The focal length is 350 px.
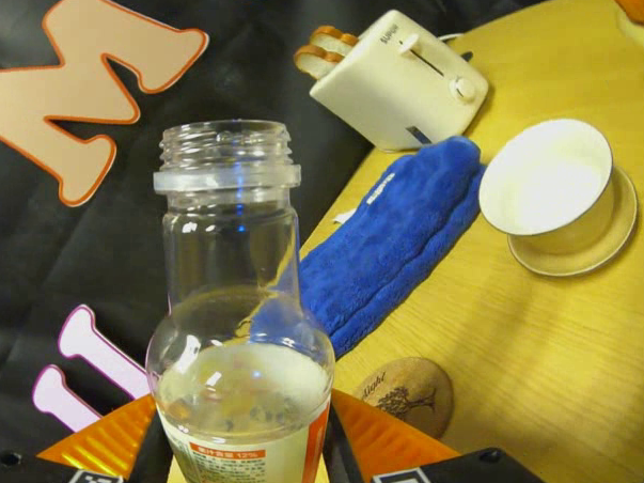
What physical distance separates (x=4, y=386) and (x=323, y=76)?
2.658 ft

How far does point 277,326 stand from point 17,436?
81.4 centimetres

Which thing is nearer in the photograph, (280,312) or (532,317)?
(280,312)

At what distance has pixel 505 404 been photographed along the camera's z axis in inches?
5.92

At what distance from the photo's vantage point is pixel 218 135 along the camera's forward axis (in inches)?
2.98

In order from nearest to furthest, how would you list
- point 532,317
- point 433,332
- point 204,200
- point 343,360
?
point 204,200 < point 532,317 < point 433,332 < point 343,360

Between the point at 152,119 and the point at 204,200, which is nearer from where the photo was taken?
the point at 204,200

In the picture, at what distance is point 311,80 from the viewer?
18.57 inches

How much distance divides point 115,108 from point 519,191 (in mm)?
474

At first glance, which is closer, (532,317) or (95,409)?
(532,317)

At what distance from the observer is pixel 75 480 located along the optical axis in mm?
47

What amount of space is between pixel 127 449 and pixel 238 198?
92 millimetres

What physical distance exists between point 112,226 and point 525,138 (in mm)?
490

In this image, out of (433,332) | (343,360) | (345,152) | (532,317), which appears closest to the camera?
(532,317)

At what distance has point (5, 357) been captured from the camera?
37.3 cm

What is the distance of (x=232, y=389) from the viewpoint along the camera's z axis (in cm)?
7.9

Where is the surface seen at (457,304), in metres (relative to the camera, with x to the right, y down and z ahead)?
(0.102, 0.050, 0.236)

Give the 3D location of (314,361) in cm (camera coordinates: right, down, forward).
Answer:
(-0.1, 3.9, 9.2)

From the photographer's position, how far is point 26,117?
1.052ft

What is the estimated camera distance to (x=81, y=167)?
373mm

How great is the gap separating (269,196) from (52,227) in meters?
0.470

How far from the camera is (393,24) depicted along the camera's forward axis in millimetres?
300

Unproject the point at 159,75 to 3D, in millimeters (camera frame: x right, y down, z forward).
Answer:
(-214, -273, 391)
